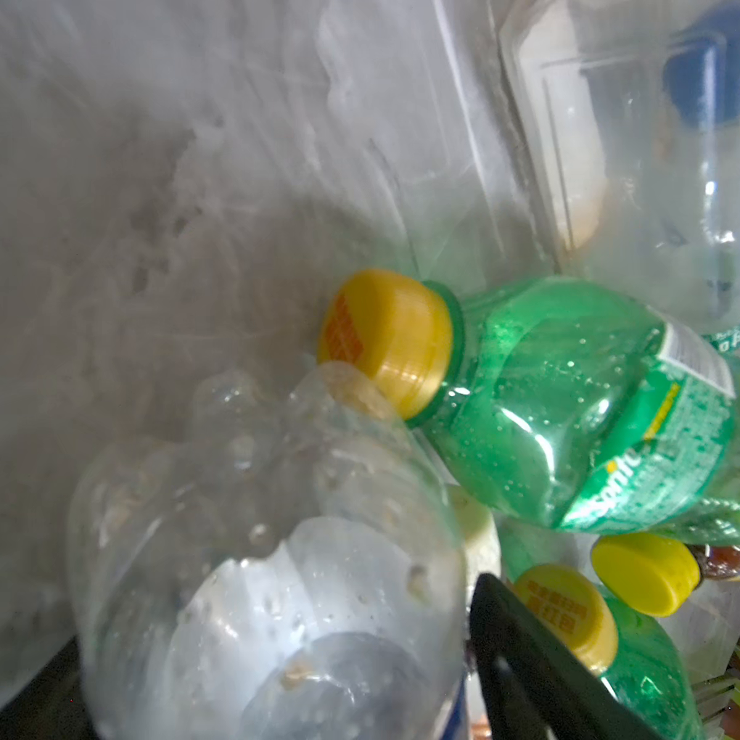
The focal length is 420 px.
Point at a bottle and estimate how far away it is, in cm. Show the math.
Position in the image: (582, 412)
Edge pixels: (523, 518), (608, 290)
Span in the image = sqrt((608 - 523)^2 + (518 - 290)^2) = 243 px
True span: about 5.5 cm
Distance from the camera = focal length * true span / span in the image = 420 * 5.5 / 243 = 9.5 cm
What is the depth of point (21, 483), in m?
0.080
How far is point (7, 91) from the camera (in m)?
0.067
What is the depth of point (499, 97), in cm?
11.8
